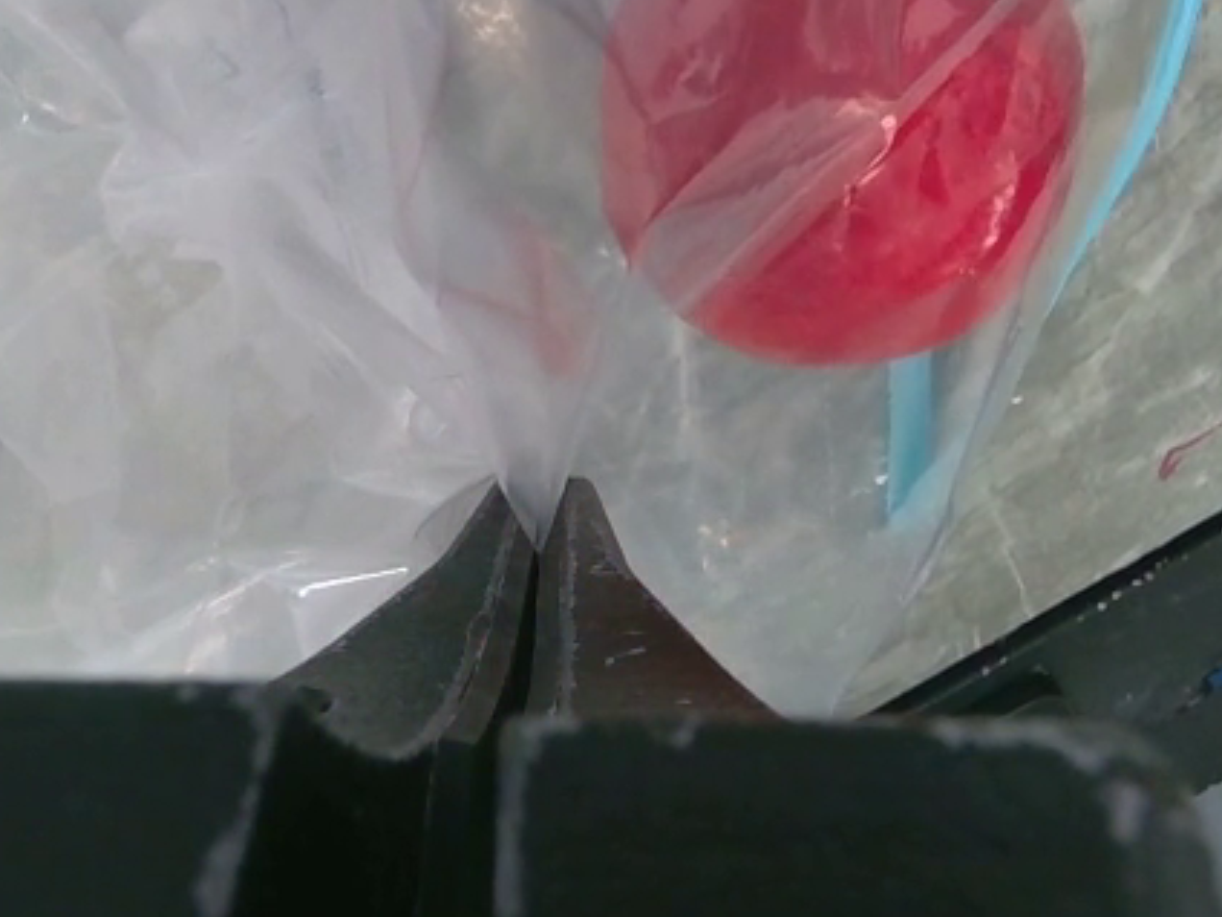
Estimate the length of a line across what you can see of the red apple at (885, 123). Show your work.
Real span ≈ 7.3 cm
Edge pixels: (606, 76), (1069, 154)
Span in the image = √((1069 − 606)² + (154 − 76)²) = 470 px
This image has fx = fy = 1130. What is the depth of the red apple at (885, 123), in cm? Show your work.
Distance from the camera = focal length × real span / span in the image = 1130 × 7.3 / 470 = 17.6 cm
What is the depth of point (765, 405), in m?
0.260
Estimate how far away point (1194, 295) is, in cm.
26.8
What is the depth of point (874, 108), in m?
0.161
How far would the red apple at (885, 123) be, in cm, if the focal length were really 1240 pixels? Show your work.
Distance from the camera = focal length × real span / span in the image = 1240 × 7.3 / 470 = 19.3 cm
